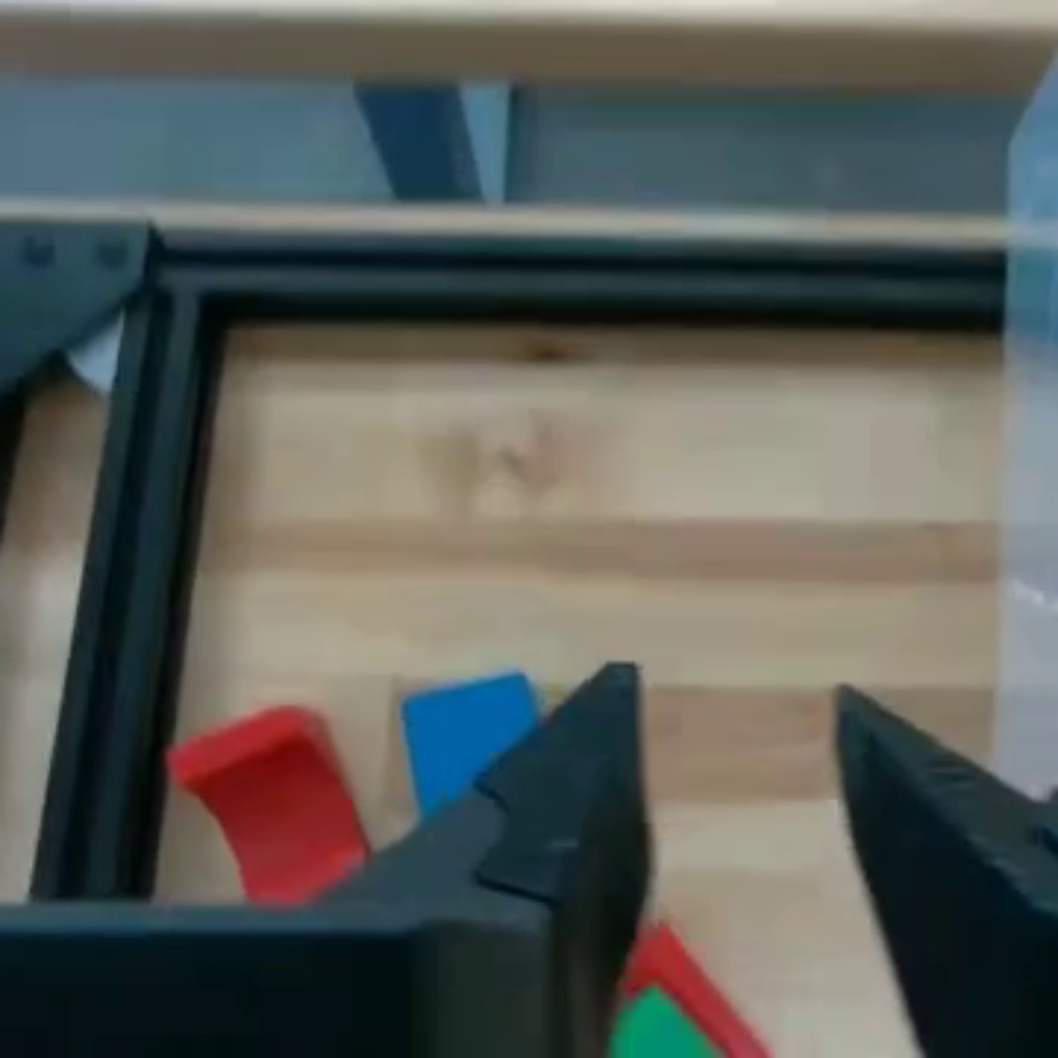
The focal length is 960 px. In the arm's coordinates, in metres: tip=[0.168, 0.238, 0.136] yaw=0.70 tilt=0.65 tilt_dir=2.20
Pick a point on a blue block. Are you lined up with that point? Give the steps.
Blue block: pixel (468, 721)
Where the gripper would land if lowered straight down: (656, 778)
Error right in the image ≈ -0.046 m
Error up in the image ≈ 0.012 m
Image right, in the arm's axes = (cos(yaw), sin(yaw)) = (cos(0.70), sin(0.70)) = (0.765, 0.644)
Image up, in the arm's axes = (-sin(yaw), cos(yaw)) = (-0.644, 0.765)
Move = error right × image right + error up × image up = -0.046 × (0.765, 0.644) + 0.012 × (-0.644, 0.765) = (-0.043, -0.020) m
Target = tip + move = (0.168, 0.238) + (-0.043, -0.020) = (0.125, 0.218) m
Distance to move = √((-0.043)² + (-0.020)²) = 0.047 m
Lined up (within 0.02 m)? 0.047 ≥ 0.02, so no
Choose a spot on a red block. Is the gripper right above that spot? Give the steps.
Red block: pixel (260, 768)
Where the gripper would land if lowered straight down: (656, 778)
Error right in the image ≈ -0.094 m
Error up in the image ≈ 0.001 m
Image right, in the arm's axes = (cos(yaw), sin(yaw)) = (cos(0.70), sin(0.70)) = (0.765, 0.644)
Image up, in the arm's axes = (-sin(yaw), cos(yaw)) = (-0.644, 0.765)
Move = error right × image right + error up × image up = -0.094 × (0.765, 0.644) + 0.001 × (-0.644, 0.765) = (-0.073, -0.060) m
Target = tip + move = (0.168, 0.238) + (-0.073, -0.060) = (0.095, 0.178) m
Distance to move = √((-0.073)² + (-0.060)²) = 0.094 m
Lined up (within 0.02 m)? 0.094 ≥ 0.02, so no
